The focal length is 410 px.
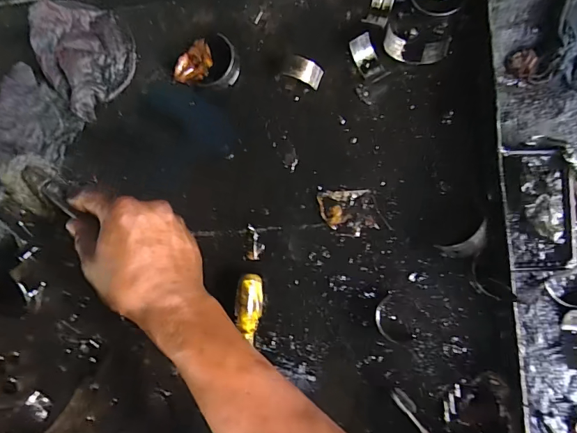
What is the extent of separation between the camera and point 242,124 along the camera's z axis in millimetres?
523

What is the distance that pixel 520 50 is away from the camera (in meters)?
0.474

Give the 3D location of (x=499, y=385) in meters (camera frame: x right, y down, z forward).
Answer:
(0.228, 0.183, 0.442)

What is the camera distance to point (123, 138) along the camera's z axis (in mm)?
557

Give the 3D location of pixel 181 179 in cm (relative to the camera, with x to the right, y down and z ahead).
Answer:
(-14.0, -4.9, 53.6)

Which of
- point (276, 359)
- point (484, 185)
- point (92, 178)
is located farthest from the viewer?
point (92, 178)

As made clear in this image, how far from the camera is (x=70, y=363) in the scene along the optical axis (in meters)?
0.305

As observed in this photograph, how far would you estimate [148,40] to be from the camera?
55.7 centimetres

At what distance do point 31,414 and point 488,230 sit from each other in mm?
429

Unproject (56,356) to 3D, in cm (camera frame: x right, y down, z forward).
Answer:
(-16.8, 10.1, 29.9)

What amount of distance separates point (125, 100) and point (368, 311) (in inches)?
16.75

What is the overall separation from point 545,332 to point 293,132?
0.372 metres

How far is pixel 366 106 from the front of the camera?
1.617 ft

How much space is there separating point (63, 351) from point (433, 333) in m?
0.371

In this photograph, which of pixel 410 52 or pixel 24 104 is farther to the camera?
pixel 24 104

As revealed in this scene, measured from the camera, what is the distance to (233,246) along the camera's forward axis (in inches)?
20.29

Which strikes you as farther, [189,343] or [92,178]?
[92,178]

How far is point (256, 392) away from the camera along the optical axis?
0.247m

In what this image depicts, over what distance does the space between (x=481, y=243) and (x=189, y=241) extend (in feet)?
1.015

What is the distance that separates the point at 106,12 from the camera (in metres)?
0.566

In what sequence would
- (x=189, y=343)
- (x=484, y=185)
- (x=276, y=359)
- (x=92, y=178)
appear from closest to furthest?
(x=189, y=343)
(x=484, y=185)
(x=276, y=359)
(x=92, y=178)

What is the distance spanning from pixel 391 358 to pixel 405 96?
310 mm
